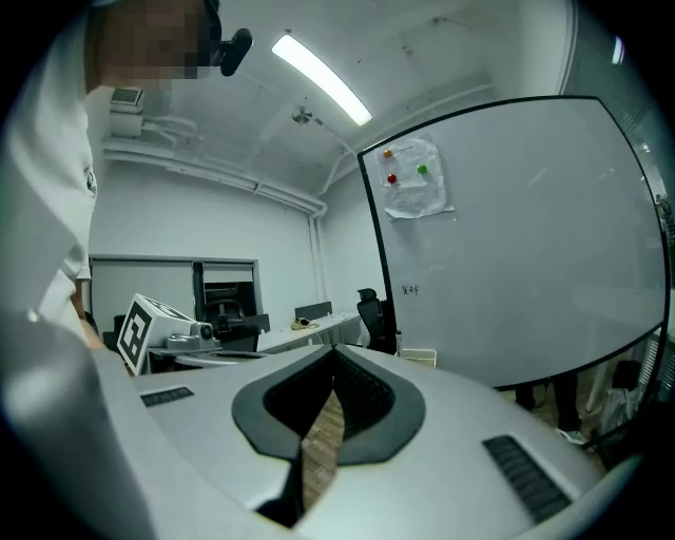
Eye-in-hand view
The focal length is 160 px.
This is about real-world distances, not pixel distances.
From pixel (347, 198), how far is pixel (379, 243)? ~8.6 ft
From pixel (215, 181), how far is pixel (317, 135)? ~5.5 ft
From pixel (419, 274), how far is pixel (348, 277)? ~7.8 ft
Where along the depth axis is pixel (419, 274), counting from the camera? ~1.4 ft
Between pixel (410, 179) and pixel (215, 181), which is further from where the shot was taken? pixel (215, 181)
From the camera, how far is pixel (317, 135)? ~6.8 ft
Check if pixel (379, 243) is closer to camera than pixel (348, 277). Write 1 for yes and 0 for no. 1
